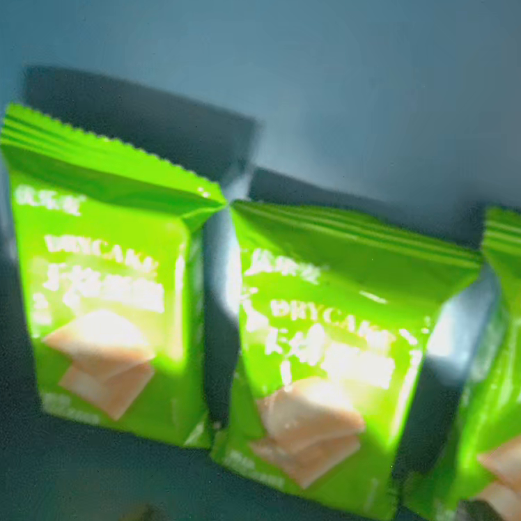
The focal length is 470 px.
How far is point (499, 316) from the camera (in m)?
0.10
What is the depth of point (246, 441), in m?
0.11
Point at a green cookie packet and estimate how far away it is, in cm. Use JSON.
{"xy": [347, 282], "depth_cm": 9.4}
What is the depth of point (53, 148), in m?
0.10
